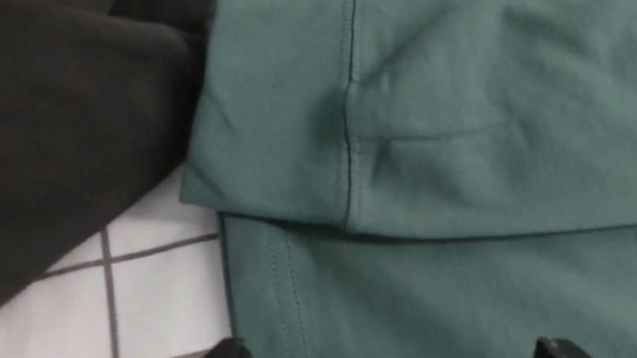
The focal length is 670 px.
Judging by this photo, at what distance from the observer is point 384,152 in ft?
0.793

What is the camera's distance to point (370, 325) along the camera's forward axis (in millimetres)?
216

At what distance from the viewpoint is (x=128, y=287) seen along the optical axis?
9.12 inches

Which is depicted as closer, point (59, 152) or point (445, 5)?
point (59, 152)

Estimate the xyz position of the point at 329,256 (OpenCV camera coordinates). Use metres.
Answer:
(0.004, 0.026, 0.228)

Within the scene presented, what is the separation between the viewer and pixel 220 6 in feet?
0.850

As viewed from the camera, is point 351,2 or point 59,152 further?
point 351,2

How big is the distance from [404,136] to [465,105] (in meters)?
0.026

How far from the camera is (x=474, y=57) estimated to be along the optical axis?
257mm

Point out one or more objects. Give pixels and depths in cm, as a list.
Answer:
- cuff [272,107]: 25.2 cm

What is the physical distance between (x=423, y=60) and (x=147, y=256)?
0.410ft

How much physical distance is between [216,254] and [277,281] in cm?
2.4

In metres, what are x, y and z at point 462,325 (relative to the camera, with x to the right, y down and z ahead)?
(0.046, 0.047, 0.210)

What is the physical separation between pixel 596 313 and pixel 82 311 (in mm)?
168

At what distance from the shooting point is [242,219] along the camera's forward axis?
0.237 meters

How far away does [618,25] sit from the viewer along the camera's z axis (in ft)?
0.853

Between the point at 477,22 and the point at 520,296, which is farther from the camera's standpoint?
the point at 477,22

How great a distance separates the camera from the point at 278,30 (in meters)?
0.269
